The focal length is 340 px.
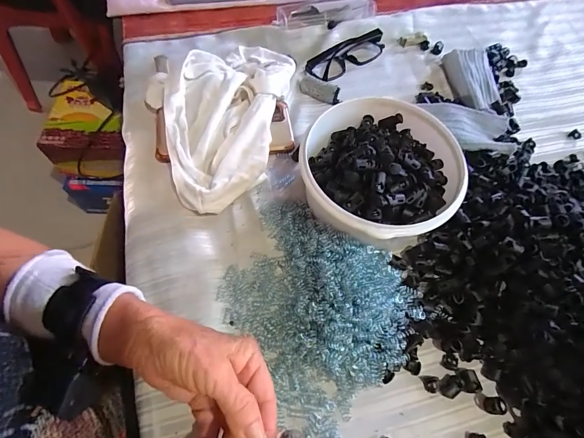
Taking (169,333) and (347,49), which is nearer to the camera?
(169,333)

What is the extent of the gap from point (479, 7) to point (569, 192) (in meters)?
0.399

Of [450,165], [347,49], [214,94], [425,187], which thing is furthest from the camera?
[347,49]

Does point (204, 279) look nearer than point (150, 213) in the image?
Yes

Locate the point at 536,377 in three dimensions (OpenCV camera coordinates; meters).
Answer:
(0.212, 0.137, 0.293)

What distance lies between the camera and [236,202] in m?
0.388

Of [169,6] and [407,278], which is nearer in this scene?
[407,278]

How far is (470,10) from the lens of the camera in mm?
579

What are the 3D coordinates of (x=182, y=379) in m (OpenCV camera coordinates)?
(-0.074, 0.109, 0.229)

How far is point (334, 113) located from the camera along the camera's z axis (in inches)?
14.24

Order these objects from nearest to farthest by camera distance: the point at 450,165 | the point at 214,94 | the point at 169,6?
the point at 450,165
the point at 214,94
the point at 169,6

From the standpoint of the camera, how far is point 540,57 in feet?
1.744

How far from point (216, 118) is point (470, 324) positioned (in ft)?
1.127

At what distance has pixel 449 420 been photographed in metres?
0.296

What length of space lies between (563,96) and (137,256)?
2.013 ft

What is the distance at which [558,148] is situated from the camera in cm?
44.1

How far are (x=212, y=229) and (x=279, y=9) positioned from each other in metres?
0.386

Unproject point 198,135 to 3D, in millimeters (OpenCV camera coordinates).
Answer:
(-109, -96, 392)

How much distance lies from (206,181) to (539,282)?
1.122 ft

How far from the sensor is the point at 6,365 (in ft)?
0.774

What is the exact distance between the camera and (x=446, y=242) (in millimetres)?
354

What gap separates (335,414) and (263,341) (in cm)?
8.8

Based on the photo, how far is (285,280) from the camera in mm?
342
